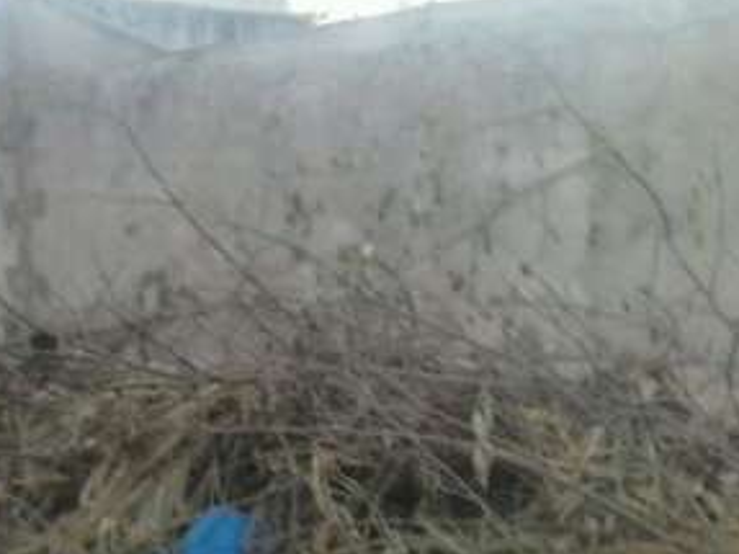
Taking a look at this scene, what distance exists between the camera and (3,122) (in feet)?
29.4

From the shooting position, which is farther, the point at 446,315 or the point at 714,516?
the point at 446,315

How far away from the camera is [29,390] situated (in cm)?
653

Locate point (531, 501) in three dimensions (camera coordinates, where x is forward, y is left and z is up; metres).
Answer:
(5.17, -0.52, -0.72)

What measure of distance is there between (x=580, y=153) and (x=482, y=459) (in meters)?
1.95

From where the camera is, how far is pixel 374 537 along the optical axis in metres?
5.21

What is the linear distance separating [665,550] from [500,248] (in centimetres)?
235

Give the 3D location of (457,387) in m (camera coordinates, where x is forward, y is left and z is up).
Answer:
(5.39, -0.29, -0.37)

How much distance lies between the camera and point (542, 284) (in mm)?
6117

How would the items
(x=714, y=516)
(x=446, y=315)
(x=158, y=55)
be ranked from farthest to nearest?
(x=158, y=55) > (x=446, y=315) > (x=714, y=516)

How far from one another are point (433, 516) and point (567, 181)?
182cm

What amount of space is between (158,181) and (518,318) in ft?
6.50

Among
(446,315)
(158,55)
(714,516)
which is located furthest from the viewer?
(158,55)

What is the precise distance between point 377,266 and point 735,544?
6.22ft

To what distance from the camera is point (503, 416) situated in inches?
207

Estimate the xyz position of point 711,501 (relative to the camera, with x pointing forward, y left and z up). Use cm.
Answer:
(477, -101, -66)

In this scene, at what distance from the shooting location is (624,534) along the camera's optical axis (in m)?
4.79

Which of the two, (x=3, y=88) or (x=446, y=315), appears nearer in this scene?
(x=446, y=315)

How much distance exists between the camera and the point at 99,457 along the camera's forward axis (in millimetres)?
5900

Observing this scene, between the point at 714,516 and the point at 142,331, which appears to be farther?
the point at 142,331

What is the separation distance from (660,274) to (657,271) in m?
0.03

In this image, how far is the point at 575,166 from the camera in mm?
6476

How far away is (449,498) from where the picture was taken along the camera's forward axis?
5.29 meters
